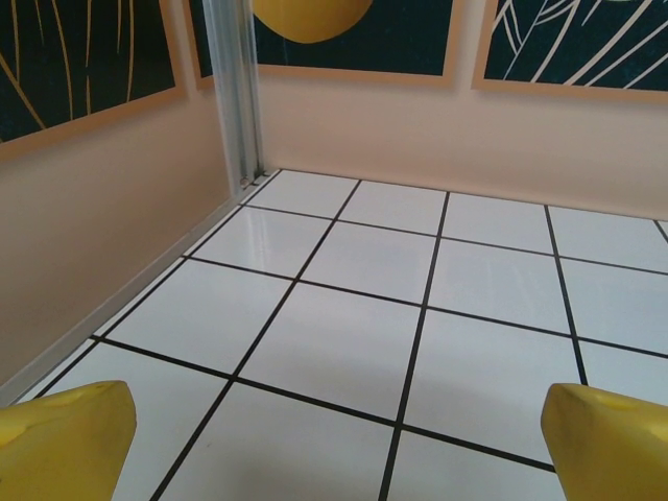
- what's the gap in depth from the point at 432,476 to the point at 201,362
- 0.06 meters
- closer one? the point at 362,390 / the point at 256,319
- the point at 362,390
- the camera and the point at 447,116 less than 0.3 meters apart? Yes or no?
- no
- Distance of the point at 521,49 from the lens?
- 0.40 meters
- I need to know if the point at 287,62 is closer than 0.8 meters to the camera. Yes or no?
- yes
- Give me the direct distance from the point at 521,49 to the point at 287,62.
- 0.25 meters
